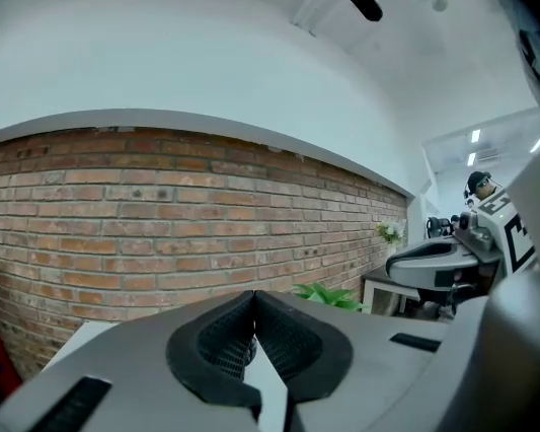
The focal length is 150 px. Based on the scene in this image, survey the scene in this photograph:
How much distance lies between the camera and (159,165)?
1.498 ft

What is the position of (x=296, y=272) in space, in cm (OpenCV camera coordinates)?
(12.9, 26.8, 70.7)

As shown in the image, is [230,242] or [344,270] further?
[344,270]

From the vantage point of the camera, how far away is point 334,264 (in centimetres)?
85.3

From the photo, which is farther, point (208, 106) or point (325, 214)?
point (325, 214)

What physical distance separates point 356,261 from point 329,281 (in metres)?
0.30

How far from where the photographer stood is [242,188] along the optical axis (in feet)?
2.01

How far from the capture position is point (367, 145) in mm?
913

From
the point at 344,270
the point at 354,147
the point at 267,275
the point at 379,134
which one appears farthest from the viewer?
the point at 379,134

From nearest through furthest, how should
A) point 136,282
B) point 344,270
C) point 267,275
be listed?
point 136,282 → point 267,275 → point 344,270

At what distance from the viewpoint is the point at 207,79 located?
40.9 cm

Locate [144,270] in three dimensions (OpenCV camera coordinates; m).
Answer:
(-0.429, 0.189, 0.409)

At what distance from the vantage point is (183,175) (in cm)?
49.9

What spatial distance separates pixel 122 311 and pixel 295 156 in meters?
1.03

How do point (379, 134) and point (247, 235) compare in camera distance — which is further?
point (379, 134)

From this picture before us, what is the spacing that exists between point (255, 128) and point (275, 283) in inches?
25.10

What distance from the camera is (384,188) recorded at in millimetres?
1360

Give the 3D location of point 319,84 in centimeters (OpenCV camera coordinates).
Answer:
(30.1, -74.8, 71.2)

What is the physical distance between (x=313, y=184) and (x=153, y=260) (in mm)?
816

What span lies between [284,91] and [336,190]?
626mm

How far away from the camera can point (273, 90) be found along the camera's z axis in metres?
0.54

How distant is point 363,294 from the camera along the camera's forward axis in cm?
100.8

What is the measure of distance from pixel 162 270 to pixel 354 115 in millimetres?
1346
